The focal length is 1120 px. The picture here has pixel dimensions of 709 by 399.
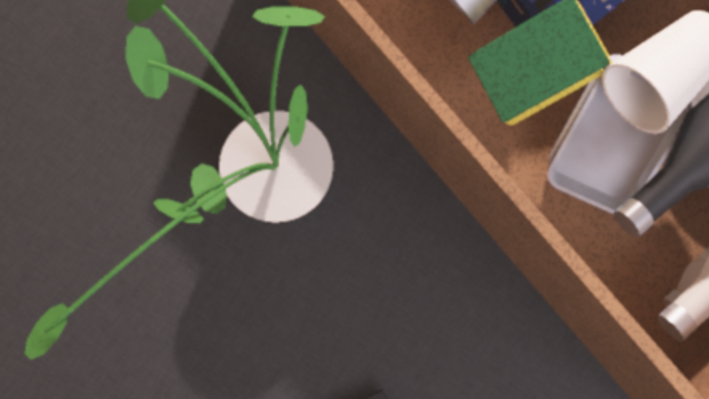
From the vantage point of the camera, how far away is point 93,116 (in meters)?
1.110

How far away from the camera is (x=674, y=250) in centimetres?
109.5

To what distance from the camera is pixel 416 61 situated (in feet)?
3.684

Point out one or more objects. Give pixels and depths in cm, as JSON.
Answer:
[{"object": "sponge", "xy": [539, 61], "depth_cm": 99.8}, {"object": "tray", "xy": [607, 151], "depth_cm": 107.8}]

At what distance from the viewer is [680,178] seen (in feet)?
3.169

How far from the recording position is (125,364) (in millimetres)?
1070
